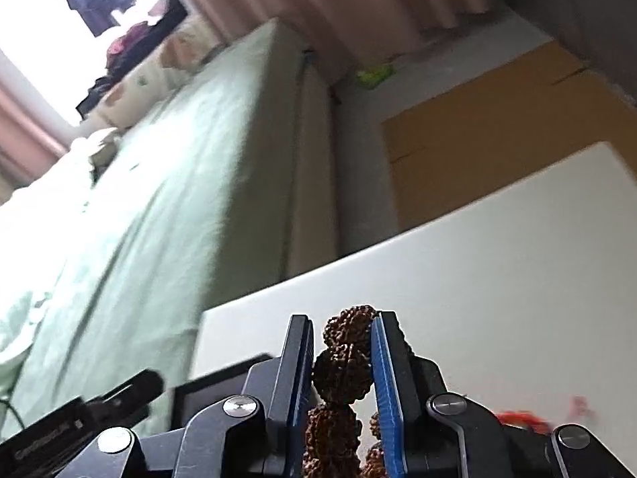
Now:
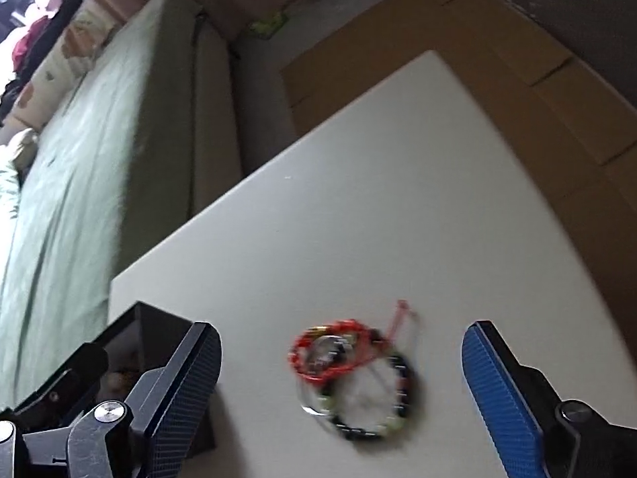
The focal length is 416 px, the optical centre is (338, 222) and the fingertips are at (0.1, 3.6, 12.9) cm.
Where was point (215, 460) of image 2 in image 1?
out of view
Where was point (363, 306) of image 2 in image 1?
[527, 398]
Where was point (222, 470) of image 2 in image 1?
out of view
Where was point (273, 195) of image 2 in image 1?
[408, 265]
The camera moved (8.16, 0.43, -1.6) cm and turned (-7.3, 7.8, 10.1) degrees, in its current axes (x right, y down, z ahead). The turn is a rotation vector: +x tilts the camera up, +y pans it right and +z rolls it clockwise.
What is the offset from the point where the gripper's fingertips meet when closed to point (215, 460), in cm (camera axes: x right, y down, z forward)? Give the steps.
In image 1: out of view, so can't triangulate
Estimated depth ~ 25.5 cm
Right of the camera ~ -8.9 cm
Down from the camera ~ 17.2 cm
Offset = (right, down, depth) - fingertips = (-8.9, 17.2, 25.5) - (0.1, 3.6, 12.9) = (-9.0, 13.6, 12.6) cm
Between the fingers? no
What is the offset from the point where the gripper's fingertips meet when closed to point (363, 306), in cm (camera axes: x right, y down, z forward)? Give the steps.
In image 1: (527, 398)
Lens distortion: too large to triangulate
Estimated depth ~ 24.8 cm
Right of the camera = (x - centre x) * depth / focal length = (363 - 338) * 24.8 / 416 = 1.5 cm
Down from the camera = (y - centre y) * depth / focal length = (306 - 222) * 24.8 / 416 = 5.0 cm
Offset = (right, down, depth) - fingertips = (1.5, 5.0, 24.8) - (0.1, 3.6, 12.9) = (1.4, 1.4, 11.9) cm
Between the fingers? no
